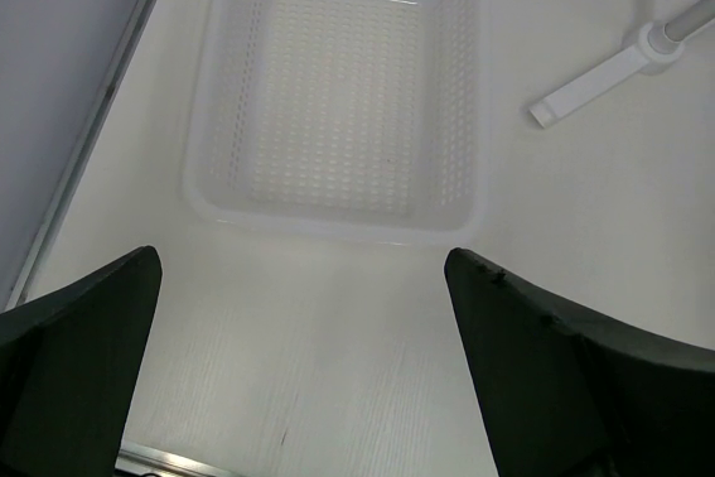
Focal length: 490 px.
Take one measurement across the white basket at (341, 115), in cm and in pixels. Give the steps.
True size ~ 26.0 cm
Opposite edges: (202, 59), (484, 81)
Apparent size = sqrt((484 - 202)**2 + (81 - 59)**2) = 283 px
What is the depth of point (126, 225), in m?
0.512
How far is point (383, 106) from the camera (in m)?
0.556
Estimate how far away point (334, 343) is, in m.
0.488
